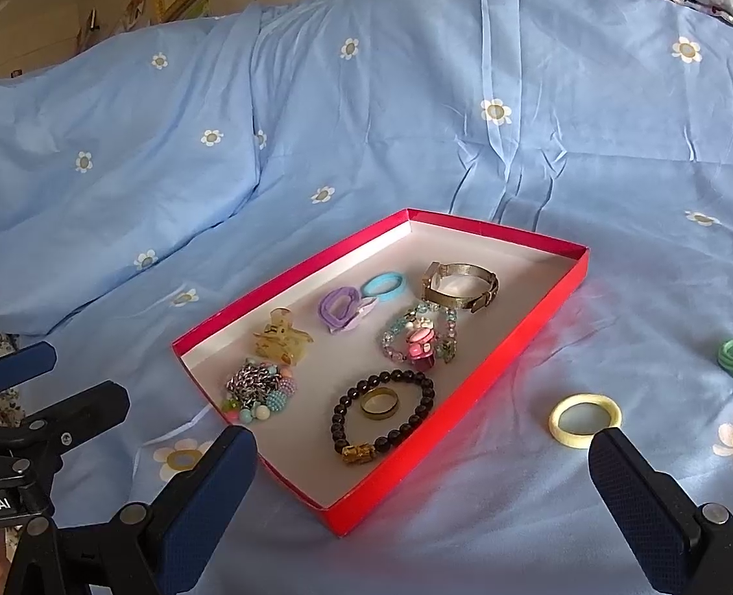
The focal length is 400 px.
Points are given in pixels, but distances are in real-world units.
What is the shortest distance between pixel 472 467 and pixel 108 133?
2.956 ft

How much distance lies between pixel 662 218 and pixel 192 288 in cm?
59.1

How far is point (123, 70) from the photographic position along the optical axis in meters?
0.70

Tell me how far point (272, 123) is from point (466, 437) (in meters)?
0.81

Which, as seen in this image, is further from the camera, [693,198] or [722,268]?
[693,198]

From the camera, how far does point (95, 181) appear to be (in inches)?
25.33

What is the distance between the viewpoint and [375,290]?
0.35 m

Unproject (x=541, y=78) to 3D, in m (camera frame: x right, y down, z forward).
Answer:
(0.246, -0.330, 0.484)

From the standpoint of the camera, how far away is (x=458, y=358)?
249mm

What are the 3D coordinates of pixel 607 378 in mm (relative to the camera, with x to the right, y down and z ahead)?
(139, 47, 198)

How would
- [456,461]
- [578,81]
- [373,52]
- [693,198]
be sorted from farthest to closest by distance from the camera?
[373,52] > [578,81] > [693,198] > [456,461]

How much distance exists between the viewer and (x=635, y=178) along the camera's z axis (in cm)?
40.7

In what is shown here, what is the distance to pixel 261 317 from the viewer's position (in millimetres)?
344

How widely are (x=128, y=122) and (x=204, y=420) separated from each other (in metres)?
0.77

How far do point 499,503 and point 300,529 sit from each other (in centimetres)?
9.3

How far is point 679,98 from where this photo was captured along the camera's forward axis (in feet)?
1.22

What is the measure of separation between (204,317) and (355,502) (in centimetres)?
33.5

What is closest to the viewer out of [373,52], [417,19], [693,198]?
[693,198]

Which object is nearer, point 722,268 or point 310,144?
point 722,268

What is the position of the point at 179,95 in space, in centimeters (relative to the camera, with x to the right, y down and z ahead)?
(-45.3, -47.0, 77.9)

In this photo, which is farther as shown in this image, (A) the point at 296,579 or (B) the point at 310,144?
(B) the point at 310,144

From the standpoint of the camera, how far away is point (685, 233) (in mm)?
301

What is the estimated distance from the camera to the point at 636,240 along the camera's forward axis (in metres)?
0.31
